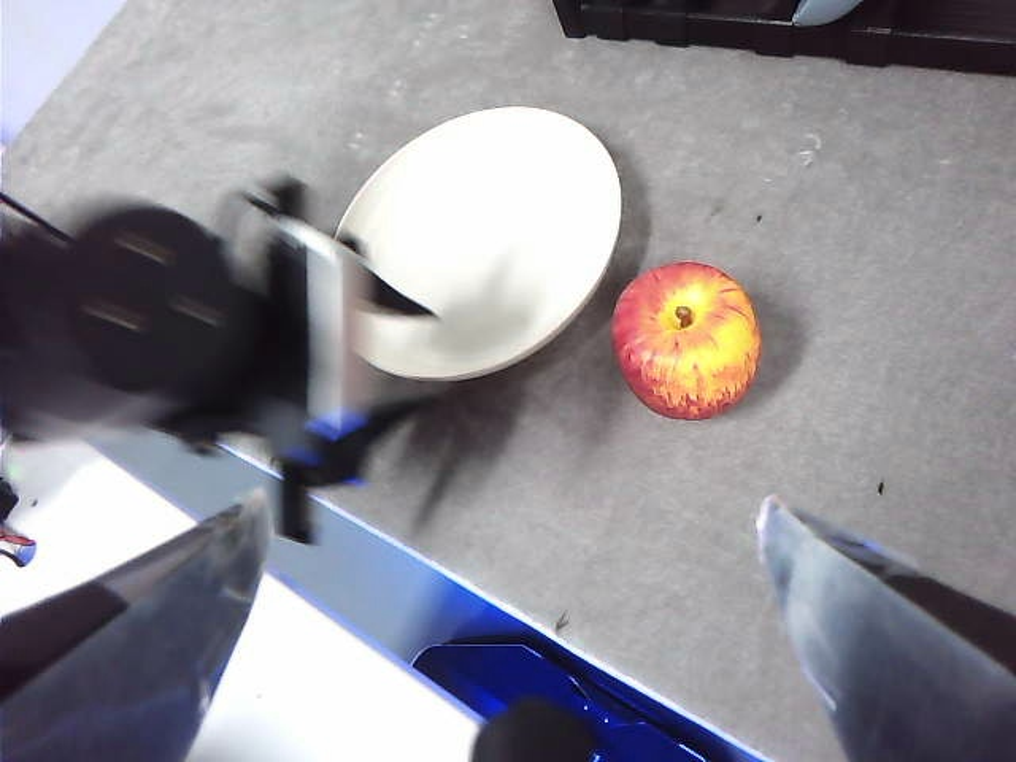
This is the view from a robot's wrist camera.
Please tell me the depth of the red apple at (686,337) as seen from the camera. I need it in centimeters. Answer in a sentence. Relative to the camera, the red apple at (686,337) sits at a depth of 32.3 centimeters.
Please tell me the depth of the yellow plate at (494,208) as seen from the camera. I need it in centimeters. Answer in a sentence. Relative to the camera, the yellow plate at (494,208) sits at a depth of 48.4 centimeters.
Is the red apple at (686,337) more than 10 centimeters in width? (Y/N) N.
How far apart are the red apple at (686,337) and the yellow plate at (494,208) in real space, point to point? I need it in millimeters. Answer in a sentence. The real-world distance between the red apple at (686,337) and the yellow plate at (494,208) is approximately 209 millimeters.
